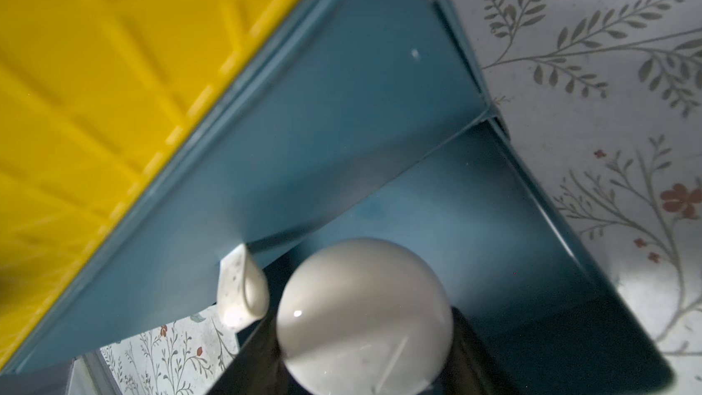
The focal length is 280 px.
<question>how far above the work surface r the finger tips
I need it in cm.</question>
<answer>8.7</answer>
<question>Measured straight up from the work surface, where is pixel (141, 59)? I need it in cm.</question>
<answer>16.1</answer>
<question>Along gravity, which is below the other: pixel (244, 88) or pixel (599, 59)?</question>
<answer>pixel (599, 59)</answer>
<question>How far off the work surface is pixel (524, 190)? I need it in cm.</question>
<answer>0.0</answer>
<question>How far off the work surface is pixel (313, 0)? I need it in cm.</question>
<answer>15.1</answer>
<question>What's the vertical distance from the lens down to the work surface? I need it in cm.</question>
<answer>17.2</answer>
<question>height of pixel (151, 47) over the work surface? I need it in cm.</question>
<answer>16.1</answer>
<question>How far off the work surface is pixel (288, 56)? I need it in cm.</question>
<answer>14.9</answer>
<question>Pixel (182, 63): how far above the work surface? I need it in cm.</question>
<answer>15.8</answer>
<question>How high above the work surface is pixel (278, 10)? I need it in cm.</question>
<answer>15.3</answer>
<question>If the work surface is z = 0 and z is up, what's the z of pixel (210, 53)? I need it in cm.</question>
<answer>15.6</answer>
